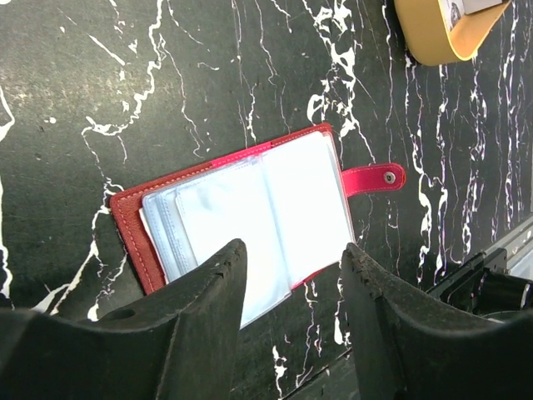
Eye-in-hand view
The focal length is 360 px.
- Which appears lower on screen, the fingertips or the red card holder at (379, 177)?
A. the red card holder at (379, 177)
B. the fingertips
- B
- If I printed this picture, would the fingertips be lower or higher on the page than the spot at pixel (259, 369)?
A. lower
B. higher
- B
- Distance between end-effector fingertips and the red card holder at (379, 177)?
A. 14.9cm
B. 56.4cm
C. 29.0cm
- A
